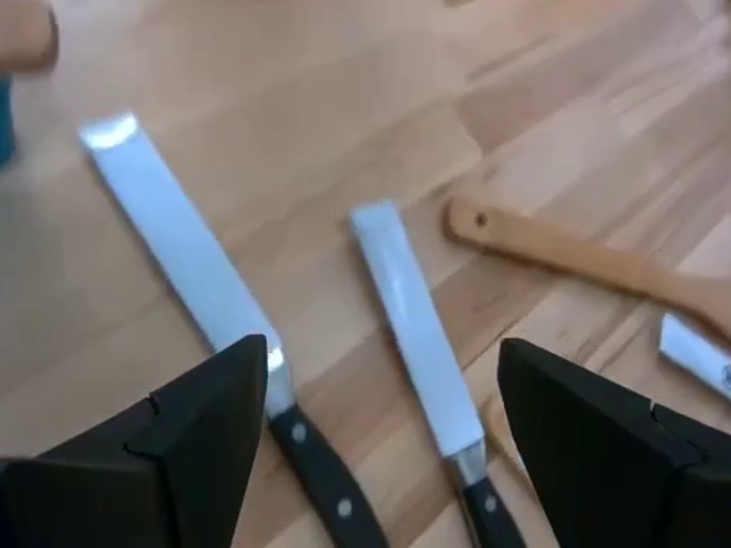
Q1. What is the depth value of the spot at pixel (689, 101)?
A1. 40.9 cm

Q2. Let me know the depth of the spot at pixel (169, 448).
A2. 5.8 cm

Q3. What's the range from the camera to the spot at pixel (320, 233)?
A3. 24.7 cm

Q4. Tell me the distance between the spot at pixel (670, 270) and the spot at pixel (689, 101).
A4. 15.6 cm

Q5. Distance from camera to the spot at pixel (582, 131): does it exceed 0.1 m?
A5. Yes

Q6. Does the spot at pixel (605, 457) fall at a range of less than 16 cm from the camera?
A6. Yes

